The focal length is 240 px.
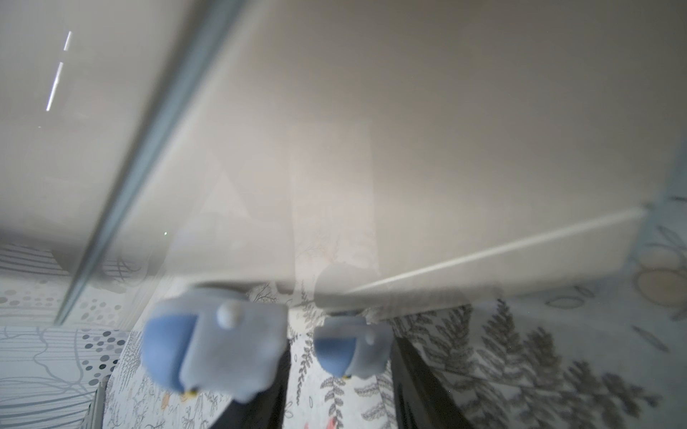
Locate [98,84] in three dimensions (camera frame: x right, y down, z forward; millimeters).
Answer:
(-37, -19, 37)

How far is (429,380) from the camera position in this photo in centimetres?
7.1

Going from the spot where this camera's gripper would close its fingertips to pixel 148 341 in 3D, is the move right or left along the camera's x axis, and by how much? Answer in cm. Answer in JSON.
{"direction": "left", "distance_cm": 4.0}

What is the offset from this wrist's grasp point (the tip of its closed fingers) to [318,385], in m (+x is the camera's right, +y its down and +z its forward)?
(-0.013, 0.040, 0.041)

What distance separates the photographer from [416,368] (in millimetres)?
76

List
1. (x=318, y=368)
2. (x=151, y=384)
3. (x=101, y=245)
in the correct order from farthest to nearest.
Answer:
(x=151, y=384) > (x=318, y=368) > (x=101, y=245)

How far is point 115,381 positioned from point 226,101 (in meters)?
0.66

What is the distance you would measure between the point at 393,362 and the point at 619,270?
7.8 centimetres

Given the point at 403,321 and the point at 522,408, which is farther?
the point at 403,321

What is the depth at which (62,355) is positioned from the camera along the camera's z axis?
19.43 inches

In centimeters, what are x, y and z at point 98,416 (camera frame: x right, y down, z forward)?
(-45.3, 35.4, 45.0)

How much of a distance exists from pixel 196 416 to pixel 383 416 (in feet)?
0.66

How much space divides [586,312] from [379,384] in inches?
3.28

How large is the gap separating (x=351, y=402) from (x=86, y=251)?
12.1 centimetres

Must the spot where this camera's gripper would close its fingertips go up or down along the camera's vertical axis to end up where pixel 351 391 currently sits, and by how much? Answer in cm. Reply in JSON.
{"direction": "down", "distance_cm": 3.3}

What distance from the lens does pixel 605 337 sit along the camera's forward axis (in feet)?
0.23

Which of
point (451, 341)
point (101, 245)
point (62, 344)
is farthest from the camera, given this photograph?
point (62, 344)

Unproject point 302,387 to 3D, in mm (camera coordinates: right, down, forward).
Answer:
(-23, 97, 144)

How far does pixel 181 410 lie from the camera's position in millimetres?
236

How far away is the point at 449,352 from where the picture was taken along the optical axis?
3.86 inches

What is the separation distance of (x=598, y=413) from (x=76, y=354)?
801mm

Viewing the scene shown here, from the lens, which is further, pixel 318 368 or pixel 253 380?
pixel 318 368

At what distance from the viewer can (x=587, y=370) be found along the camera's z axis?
7.2 cm

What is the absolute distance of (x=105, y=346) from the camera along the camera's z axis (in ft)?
1.76

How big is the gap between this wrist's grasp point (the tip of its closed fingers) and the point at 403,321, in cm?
3.5

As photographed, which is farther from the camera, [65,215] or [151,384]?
[151,384]

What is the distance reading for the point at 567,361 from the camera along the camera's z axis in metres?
0.07
